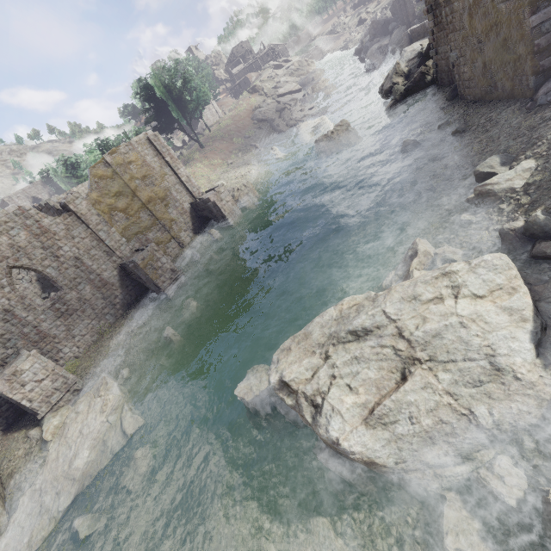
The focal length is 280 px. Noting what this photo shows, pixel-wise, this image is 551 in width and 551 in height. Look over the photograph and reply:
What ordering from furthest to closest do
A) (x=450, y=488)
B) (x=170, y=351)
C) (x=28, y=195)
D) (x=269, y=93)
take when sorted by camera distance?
1. (x=269, y=93)
2. (x=28, y=195)
3. (x=170, y=351)
4. (x=450, y=488)

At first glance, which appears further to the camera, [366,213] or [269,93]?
[269,93]

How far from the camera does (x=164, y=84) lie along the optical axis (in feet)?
134

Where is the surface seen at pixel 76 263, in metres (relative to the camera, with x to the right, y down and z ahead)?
(-14.30, -0.90, 19.77)

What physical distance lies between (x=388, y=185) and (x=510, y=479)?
50.3ft

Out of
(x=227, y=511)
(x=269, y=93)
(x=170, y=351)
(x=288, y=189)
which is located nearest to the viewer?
(x=227, y=511)

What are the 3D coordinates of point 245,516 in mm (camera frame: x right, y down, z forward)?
(-937, 7588, 8688)

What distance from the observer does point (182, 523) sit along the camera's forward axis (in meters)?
9.48

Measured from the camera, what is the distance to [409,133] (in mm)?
19562

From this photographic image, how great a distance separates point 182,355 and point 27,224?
535 inches

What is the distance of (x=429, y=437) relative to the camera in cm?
627

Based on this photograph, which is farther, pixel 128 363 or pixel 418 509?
pixel 128 363

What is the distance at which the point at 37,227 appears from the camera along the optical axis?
60.1 ft

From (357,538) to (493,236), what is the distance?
9811mm

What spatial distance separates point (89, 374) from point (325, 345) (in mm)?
17390

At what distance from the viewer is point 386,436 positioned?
6391mm

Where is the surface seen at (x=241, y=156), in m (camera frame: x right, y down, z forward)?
(-5.24, -18.37, 42.44)

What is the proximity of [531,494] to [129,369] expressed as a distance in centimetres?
1810

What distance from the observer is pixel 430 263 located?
33.4 ft

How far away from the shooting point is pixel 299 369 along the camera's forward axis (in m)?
7.49

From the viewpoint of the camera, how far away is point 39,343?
1780 centimetres

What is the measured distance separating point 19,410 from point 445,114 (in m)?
32.0

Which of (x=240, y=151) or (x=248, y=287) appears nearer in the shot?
(x=248, y=287)
